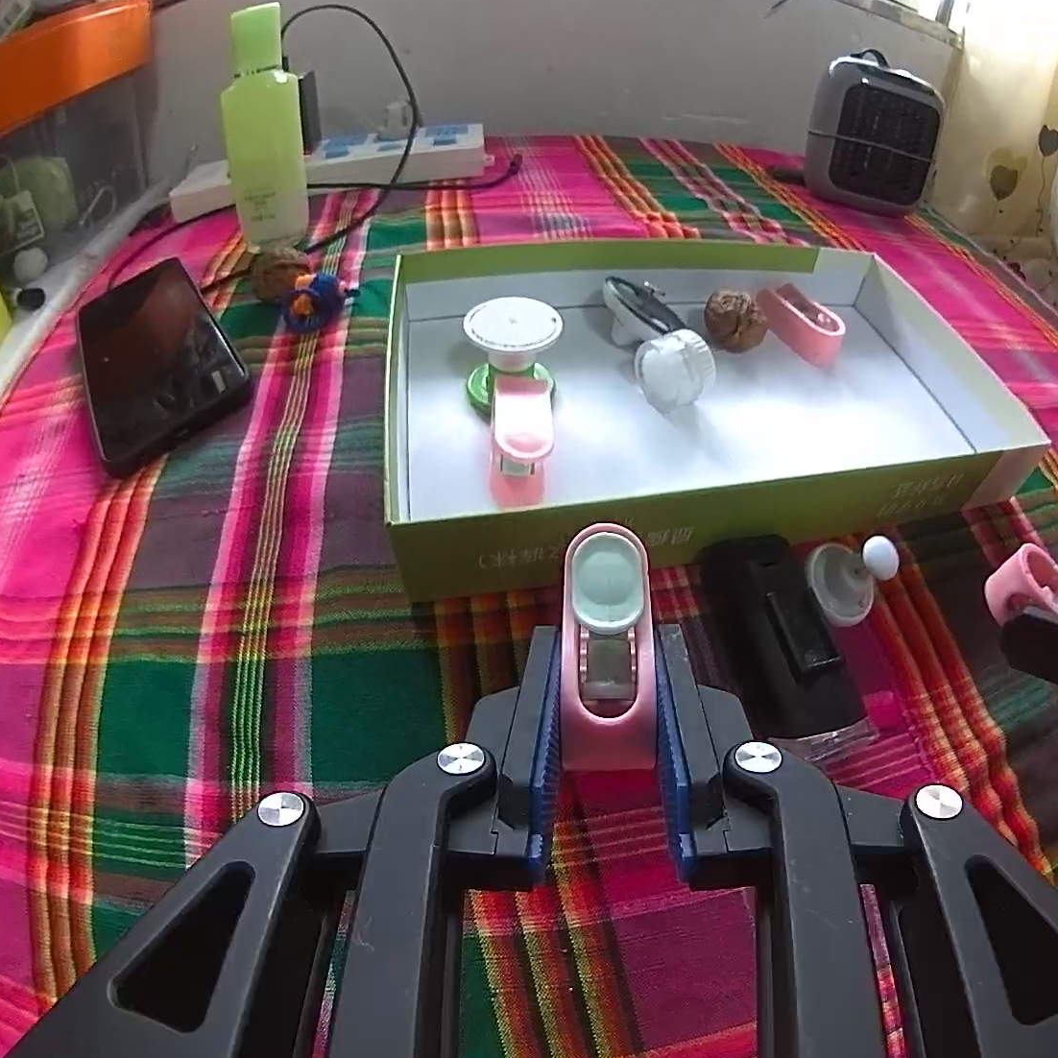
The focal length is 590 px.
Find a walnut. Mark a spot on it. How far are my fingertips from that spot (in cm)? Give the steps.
Where the fingertips would meet: at (603, 647), depth ~ 13.1 cm
Walnut: at (736, 318), depth ~ 23.8 cm
Forward = object depth - fingertip depth = 23.8 - 13.1 = 10.7 cm
Right of the fingertips ~ 5.6 cm
Down from the fingertips ~ -10.9 cm
Total distance = sqrt(forward**2 + right**2 + down**2) = sqrt(10.7**2 + 5.6**2 + (-10.9)**2) = 16.3 cm
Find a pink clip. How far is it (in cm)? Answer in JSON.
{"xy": [521, 439], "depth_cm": 17.0}
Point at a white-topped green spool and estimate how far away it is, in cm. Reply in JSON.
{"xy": [513, 340], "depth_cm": 18.8}
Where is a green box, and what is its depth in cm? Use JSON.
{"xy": [701, 515], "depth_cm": 15.7}
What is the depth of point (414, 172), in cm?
36.6
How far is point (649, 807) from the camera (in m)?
0.13
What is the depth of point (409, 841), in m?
0.06
